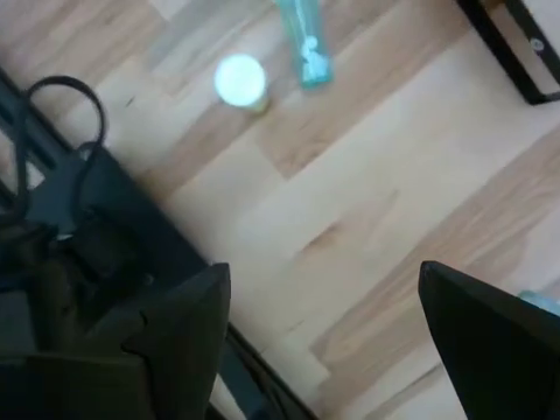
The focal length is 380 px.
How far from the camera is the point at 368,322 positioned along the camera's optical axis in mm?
277

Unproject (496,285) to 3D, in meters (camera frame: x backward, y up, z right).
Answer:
(-0.269, -0.055, 0.158)

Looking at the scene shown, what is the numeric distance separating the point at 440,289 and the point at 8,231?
0.151 m

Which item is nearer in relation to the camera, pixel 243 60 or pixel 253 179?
pixel 243 60

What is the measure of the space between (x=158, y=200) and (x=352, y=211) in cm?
13.7

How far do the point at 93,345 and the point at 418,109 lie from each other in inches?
9.65

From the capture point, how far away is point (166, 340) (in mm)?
65

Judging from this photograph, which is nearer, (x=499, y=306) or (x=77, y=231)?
(x=499, y=306)

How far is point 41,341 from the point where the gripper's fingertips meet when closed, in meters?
0.098

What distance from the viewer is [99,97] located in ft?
0.851

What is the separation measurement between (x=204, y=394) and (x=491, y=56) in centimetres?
26.8

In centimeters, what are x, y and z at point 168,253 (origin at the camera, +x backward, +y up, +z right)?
(-24.9, -2.9, -7.3)

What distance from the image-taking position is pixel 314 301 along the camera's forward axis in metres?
0.276

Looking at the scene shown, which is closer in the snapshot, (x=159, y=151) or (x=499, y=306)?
(x=499, y=306)

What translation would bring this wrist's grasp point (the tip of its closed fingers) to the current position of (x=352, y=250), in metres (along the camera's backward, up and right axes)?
(-0.160, -0.009, 0.039)

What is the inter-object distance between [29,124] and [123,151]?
58 millimetres

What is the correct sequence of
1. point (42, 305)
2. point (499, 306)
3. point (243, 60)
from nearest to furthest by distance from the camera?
point (499, 306), point (42, 305), point (243, 60)

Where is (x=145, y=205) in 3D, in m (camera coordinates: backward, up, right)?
(-0.248, 0.003, -0.088)

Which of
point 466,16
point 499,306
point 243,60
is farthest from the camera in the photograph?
point 466,16

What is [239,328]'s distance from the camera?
0.920 feet

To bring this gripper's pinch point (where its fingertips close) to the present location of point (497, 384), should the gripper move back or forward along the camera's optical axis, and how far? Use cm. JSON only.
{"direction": "back", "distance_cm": 3.8}

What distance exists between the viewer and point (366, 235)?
0.876 feet

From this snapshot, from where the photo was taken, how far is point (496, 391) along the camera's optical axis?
72 mm

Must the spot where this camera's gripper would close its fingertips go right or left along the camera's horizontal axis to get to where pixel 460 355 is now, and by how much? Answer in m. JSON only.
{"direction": "right", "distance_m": 0.028}

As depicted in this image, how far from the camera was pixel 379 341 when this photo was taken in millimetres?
278

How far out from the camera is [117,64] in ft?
0.839
